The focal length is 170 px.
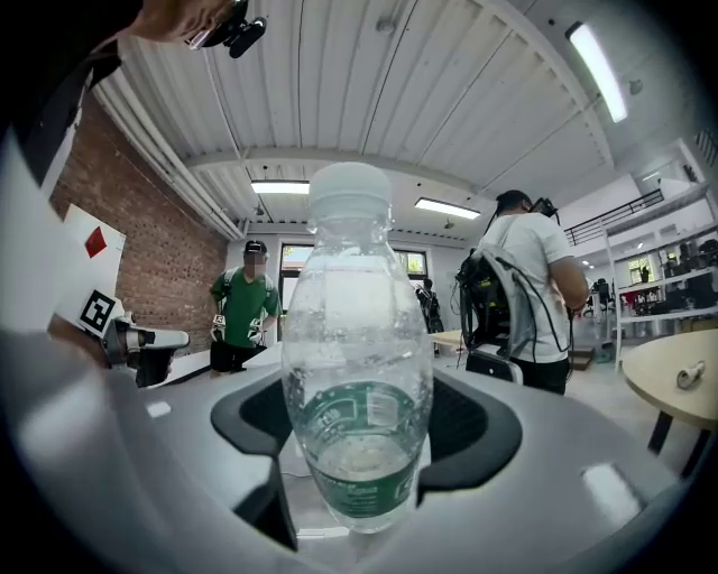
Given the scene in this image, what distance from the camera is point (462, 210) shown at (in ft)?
7.28

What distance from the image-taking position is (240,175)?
1.75 metres

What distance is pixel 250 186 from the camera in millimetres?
2004

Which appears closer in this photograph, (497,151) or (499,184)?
(497,151)

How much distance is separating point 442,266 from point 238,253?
452.7cm

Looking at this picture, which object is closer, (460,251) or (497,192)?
(497,192)

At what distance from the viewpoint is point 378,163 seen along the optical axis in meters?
1.71

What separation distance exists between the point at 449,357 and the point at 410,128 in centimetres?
365.7

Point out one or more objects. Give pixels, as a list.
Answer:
- bottle (357, 370)

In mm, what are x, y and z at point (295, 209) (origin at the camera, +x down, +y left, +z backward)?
(-1293, 1225, -2716)

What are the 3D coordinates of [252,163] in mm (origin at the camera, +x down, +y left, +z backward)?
(-1310, 1231, -1424)

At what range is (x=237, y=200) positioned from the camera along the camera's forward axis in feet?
7.32

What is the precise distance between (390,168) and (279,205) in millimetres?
1933

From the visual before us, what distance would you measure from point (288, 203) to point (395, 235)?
7.373 ft

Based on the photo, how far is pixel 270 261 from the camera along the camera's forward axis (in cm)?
305.7

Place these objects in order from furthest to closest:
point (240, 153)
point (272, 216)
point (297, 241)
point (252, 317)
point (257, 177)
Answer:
point (297, 241), point (272, 216), point (257, 177), point (240, 153), point (252, 317)

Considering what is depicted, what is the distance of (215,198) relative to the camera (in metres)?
2.06

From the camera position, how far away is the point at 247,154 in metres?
1.36
